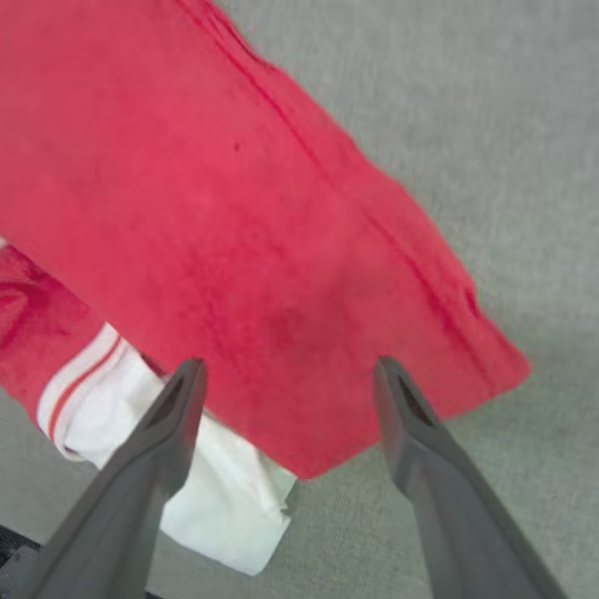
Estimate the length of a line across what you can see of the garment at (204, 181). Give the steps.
True span ≈ 12.1 cm
Endpoints: (111, 322), (278, 70)
Apparent span = √((278 - 111)² + (322 - 70)²) = 302 px
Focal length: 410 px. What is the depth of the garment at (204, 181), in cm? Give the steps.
Distance = focal length × true span / apparent span = 410 × 12.1 / 302 = 16.4 cm
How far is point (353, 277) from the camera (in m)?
0.150
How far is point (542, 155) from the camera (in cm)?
15.3
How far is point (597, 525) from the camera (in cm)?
14.4
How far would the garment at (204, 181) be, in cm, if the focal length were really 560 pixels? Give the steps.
Distance = focal length × true span / apparent span = 560 × 12.1 / 302 = 22.4 cm
